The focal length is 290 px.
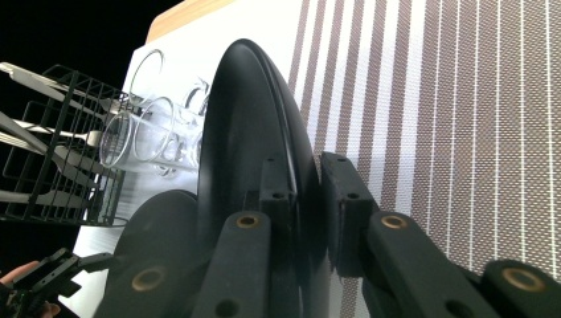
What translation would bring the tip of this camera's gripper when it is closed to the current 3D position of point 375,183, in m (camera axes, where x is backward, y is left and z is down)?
(-0.118, -0.067, 0.014)

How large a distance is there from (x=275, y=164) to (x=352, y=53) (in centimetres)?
21.0

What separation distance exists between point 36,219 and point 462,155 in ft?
1.560

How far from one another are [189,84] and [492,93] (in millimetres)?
352

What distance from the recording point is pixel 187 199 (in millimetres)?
318

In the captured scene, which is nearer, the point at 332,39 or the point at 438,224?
the point at 438,224

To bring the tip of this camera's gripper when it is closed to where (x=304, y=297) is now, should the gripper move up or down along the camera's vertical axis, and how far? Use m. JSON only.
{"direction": "down", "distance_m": 0.035}

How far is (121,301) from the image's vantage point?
0.053 m

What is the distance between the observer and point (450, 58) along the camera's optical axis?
220mm

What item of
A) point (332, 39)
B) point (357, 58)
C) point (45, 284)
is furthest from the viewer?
point (45, 284)

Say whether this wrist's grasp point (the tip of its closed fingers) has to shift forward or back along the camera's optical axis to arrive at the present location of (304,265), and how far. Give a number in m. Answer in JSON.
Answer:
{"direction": "back", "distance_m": 0.027}

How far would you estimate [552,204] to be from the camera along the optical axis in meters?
0.165

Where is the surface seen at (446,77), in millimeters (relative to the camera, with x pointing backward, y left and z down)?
(-219, -127, -61)

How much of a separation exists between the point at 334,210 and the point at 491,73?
0.627 feet

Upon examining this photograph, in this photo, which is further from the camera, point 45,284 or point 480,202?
point 45,284

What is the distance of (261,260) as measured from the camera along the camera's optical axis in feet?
0.197

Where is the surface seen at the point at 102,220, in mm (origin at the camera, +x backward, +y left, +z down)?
(-453, 281, 99)

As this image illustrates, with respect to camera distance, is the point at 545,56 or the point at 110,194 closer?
the point at 545,56

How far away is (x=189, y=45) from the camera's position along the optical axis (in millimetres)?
473

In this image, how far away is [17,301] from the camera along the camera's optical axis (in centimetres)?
30.3

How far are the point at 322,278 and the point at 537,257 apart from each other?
5.99 inches

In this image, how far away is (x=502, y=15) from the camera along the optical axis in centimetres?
20.7

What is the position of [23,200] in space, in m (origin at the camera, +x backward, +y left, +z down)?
(-0.334, 0.300, 0.050)

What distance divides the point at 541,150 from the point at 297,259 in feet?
0.596

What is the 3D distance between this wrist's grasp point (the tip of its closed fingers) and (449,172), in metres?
0.141

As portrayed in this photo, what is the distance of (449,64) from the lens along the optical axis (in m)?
0.220

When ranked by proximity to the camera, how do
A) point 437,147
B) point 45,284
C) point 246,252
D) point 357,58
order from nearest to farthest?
1. point 246,252
2. point 437,147
3. point 357,58
4. point 45,284
